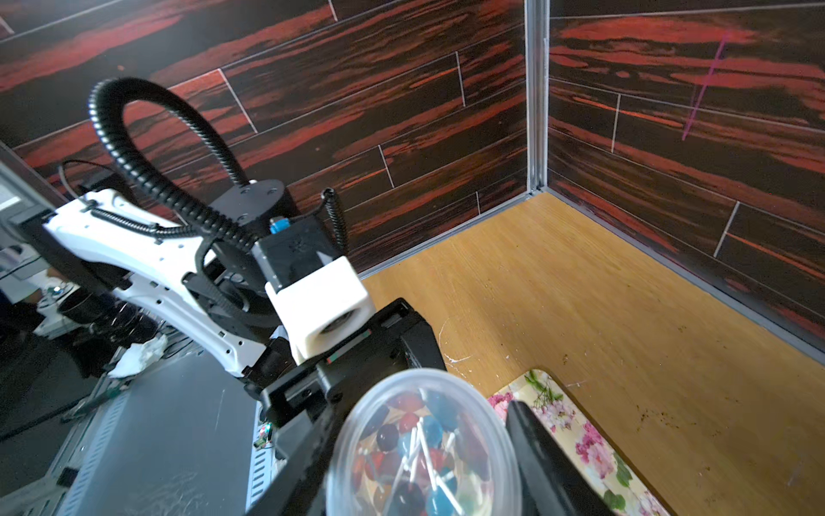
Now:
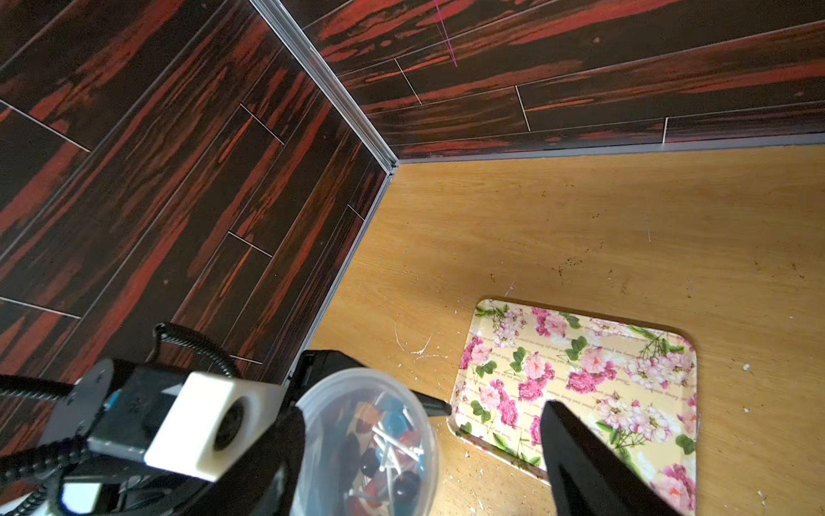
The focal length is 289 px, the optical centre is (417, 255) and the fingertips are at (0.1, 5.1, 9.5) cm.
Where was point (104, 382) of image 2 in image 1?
[272, 199]
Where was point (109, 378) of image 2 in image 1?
[276, 198]
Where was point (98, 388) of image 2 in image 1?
[266, 199]
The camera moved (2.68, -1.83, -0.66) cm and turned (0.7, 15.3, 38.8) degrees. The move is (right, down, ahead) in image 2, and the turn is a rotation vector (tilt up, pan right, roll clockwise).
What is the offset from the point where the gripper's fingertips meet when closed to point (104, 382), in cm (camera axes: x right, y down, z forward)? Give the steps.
Match in image 1: (272, 199)
Lens distortion: small, but non-square pixels can throw off triangulation
Depth ≈ 17.0 cm
Right of the camera ≈ -18.5 cm
Down from the camera ≈ 7.0 cm
From the fingertips = (right, down, depth) − fingertips = (-18.5, 7.0, 17.0) − (0.1, 5.1, 9.5) = (-18.6, 1.9, 7.5) cm
Between the fingers? no
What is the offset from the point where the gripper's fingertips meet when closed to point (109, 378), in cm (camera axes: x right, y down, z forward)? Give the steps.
Match in image 1: (276, 198)
Lens distortion: small, but non-square pixels can throw off triangulation
Depth ≈ 17.0 cm
Right of the camera ≈ -18.2 cm
Down from the camera ≈ 6.8 cm
From the fingertips = (right, down, depth) − fingertips = (-18.2, 6.8, 17.0) − (0.1, 5.1, 9.5) = (-18.3, 1.7, 7.5) cm
Between the fingers? no
